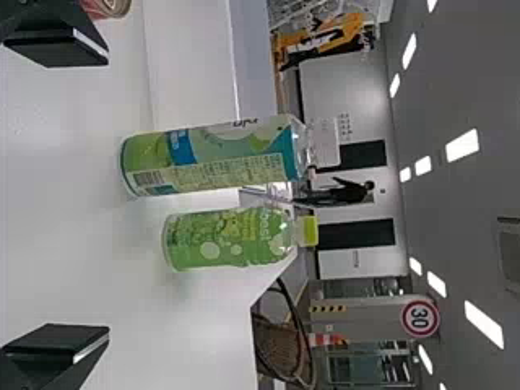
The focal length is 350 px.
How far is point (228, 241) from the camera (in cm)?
32.1
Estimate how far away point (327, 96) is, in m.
5.98
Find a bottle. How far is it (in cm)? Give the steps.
Location: (238, 238)
Endpoints: (238, 208), (242, 265)
Apparent size = sqrt((242 - 238)^2 + (265 - 208)^2) = 57 px
Real size ≈ 5.3 cm
Depth = focal length * real size / apparent size = 350 * 5.3 / 57 = 32.5 cm
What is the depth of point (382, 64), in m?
6.30
